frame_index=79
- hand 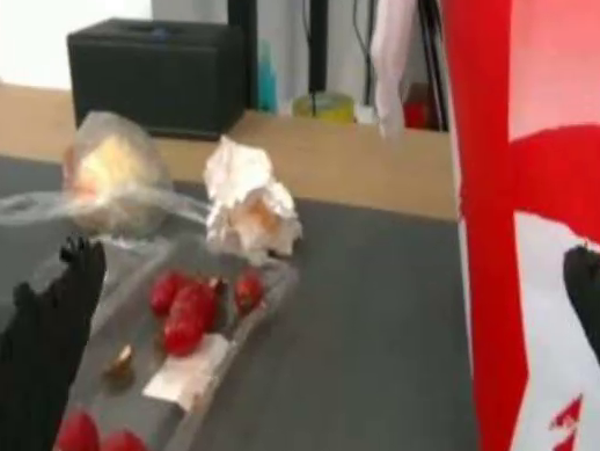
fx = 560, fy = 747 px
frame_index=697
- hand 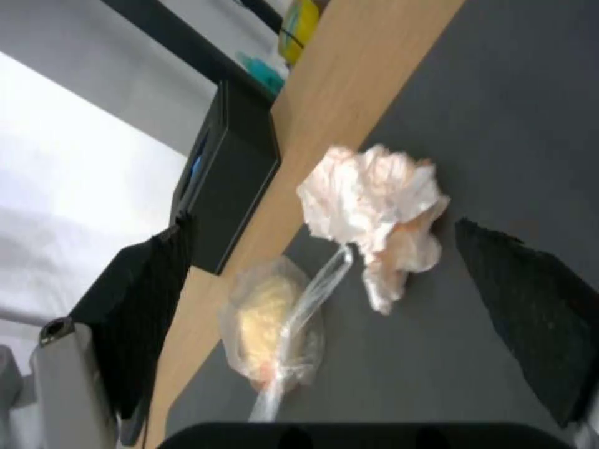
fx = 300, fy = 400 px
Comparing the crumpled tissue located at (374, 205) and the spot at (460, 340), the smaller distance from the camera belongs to the spot at (460, 340).
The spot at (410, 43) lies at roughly 29.0 cm from the camera.
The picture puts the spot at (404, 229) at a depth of 20.4 cm.
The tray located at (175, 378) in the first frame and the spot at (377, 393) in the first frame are 13.0 cm apart.
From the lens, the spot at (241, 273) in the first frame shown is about 46.2 cm away.
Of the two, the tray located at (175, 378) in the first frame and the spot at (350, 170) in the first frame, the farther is the spot at (350, 170) in the first frame.
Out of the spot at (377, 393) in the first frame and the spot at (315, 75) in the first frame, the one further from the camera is the spot at (315, 75) in the first frame.
